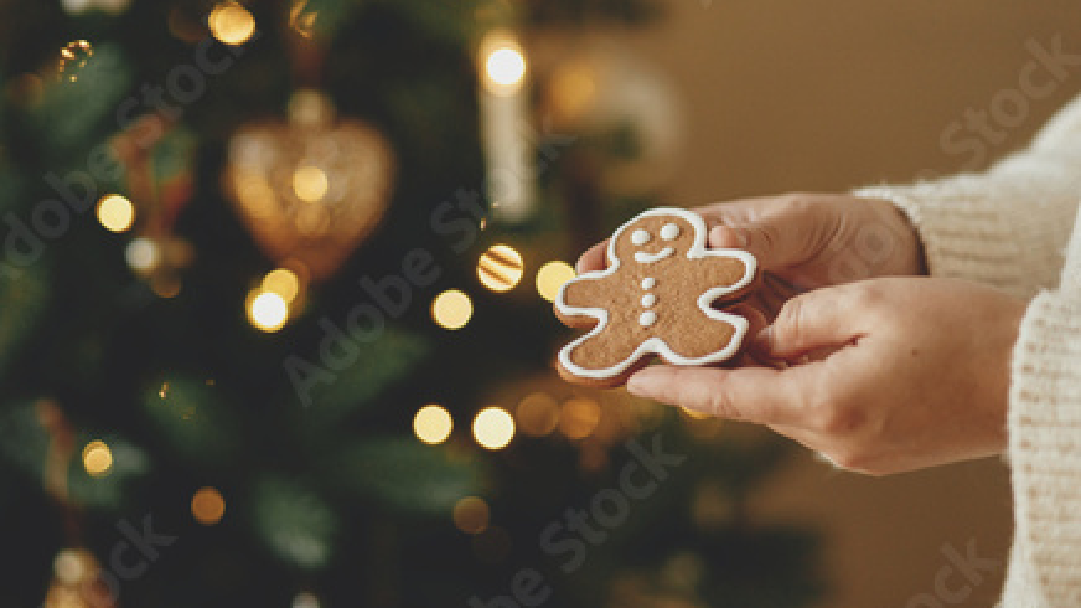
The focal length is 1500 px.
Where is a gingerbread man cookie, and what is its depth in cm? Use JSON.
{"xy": [653, 301], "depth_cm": 61.1}
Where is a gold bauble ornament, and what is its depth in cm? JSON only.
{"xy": [311, 184], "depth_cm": 77.1}
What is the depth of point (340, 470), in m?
0.745
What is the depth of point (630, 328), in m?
0.608
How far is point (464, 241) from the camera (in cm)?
80.8
